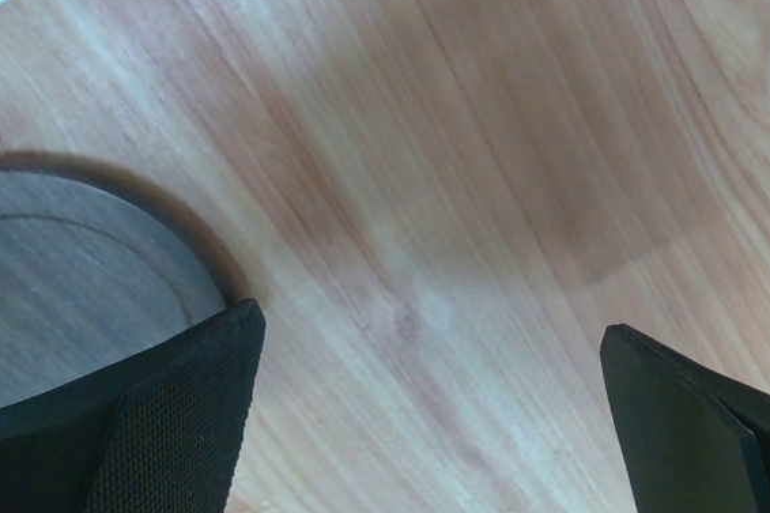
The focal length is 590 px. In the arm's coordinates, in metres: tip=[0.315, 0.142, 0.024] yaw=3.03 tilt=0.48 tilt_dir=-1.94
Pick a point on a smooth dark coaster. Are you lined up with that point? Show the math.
Smooth dark coaster: pixel (25, 279)
Spot straight below the gripper: (424, 306)
Offset right in the picture: about -0.100 m
Offset up in the picture: about 0.013 m
Picture right, in the arm's axes = (cos(yaw), sin(yaw)) = (cos(3.03), sin(3.03)) = (-0.994, 0.111)
Picture up, in the arm's axes = (-sin(yaw), cos(yaw)) = (-0.111, -0.994)
Move = offset right * picture right + offset up * picture up = -0.100 * (-0.994, 0.111) + 0.013 * (-0.111, -0.994) = (0.098, -0.024) m
New position = tip + move = (0.315, 0.142) + (0.098, -0.024) = (0.413, 0.118) m
Length of the move = sqrt(0.098^2 + (-0.024)^2) = 0.101 m
Lined up (within 0.02 m)? 0.101 >= 0.02, so no
